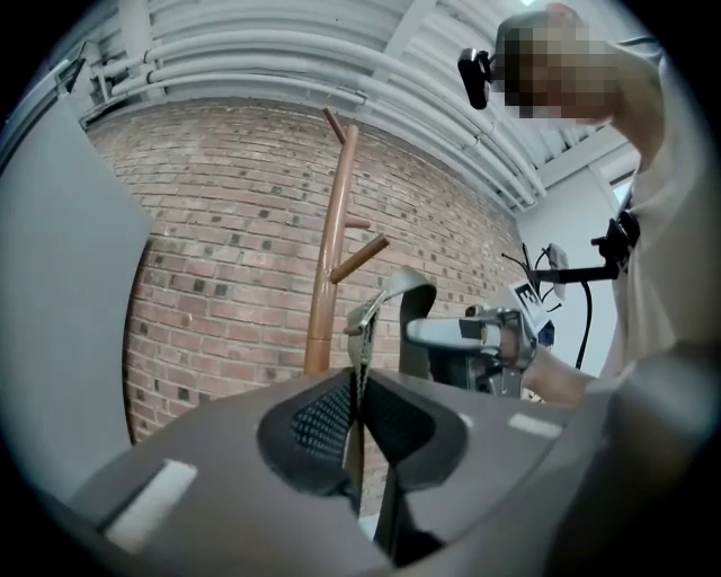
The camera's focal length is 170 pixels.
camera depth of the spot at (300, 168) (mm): 631
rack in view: yes
